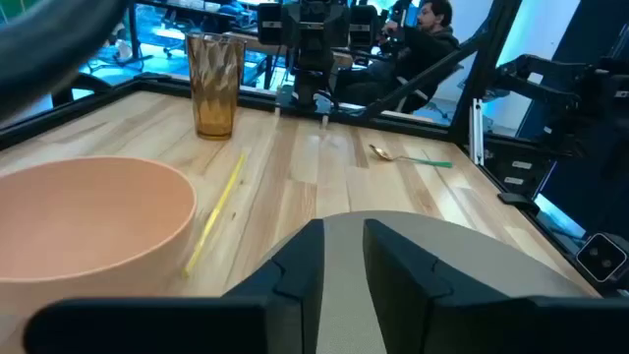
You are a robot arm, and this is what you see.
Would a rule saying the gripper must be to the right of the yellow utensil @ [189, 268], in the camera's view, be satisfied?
yes

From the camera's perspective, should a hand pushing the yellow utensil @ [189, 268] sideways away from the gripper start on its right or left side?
right

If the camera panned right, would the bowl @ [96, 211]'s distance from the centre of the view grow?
yes

